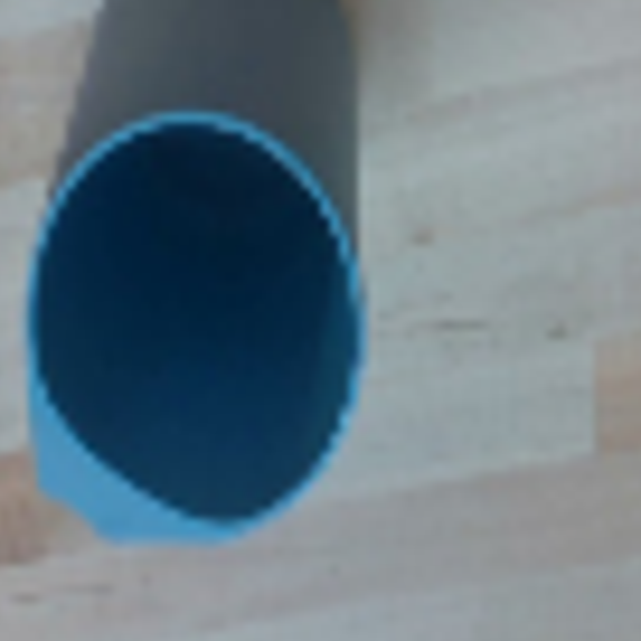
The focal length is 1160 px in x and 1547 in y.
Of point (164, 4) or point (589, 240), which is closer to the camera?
point (164, 4)

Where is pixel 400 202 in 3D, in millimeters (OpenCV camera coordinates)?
(25, -27, 360)

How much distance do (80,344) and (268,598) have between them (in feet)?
0.507

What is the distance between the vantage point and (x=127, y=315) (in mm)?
315

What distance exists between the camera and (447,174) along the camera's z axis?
1.168 feet

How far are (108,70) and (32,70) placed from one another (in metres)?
0.087

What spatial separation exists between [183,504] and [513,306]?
13.8cm

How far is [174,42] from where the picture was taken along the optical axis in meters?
0.262

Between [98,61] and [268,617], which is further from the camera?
[268,617]

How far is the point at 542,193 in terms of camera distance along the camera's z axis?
0.358 metres

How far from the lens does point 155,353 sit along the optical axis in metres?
0.313

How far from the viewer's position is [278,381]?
0.307m

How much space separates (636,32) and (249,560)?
189mm

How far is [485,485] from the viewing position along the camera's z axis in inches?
15.79

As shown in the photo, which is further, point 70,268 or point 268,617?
point 268,617

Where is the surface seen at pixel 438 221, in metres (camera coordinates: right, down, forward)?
(0.037, -0.023, 0.362)

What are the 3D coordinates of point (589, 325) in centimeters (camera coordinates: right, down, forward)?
(8.7, 0.1, 37.6)

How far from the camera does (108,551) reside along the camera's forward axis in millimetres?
414

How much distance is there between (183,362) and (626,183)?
0.468 ft

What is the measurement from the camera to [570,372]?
15.06 inches

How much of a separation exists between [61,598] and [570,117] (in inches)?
8.60
